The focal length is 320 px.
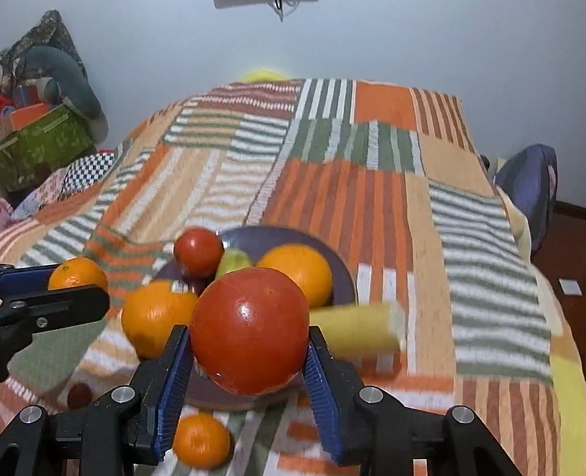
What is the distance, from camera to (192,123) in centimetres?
50.2

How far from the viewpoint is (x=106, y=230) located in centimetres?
34.2

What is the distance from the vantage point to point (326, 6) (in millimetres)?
980

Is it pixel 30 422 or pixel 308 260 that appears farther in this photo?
pixel 308 260

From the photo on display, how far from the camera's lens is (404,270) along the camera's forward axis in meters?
0.290

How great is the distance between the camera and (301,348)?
106 millimetres

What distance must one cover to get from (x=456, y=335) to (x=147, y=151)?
481 mm

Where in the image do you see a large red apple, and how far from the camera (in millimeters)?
[251,332], 97 millimeters

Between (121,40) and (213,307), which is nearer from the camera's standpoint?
(213,307)

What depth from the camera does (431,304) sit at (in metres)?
0.256

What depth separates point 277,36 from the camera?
1.088 metres

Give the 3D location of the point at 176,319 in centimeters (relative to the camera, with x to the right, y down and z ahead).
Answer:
(-8.2, 5.8, 20.8)

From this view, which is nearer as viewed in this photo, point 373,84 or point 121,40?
point 373,84

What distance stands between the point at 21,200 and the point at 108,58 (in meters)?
0.865

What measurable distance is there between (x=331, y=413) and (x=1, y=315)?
0.119 m

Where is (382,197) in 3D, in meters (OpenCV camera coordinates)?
(0.114, -0.052, 0.387)

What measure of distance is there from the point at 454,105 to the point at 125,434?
0.728 meters

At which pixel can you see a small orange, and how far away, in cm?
[200,440], 15.2 cm

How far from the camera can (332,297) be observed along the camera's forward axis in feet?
0.829
